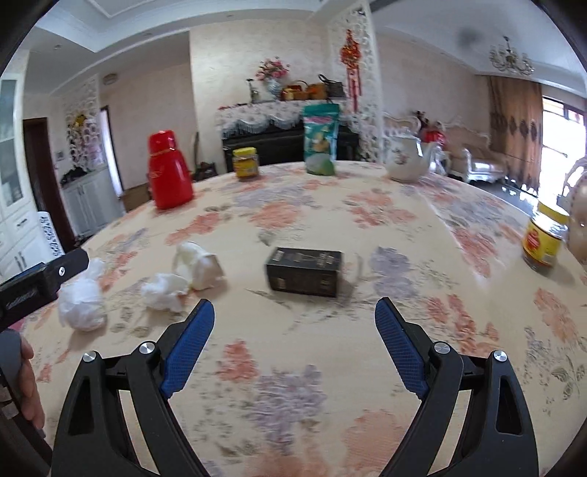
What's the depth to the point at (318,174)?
721 mm
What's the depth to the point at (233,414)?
137 mm
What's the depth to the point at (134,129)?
2872 mm
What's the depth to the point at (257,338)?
208 mm
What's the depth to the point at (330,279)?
237 mm
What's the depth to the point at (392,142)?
595 mm
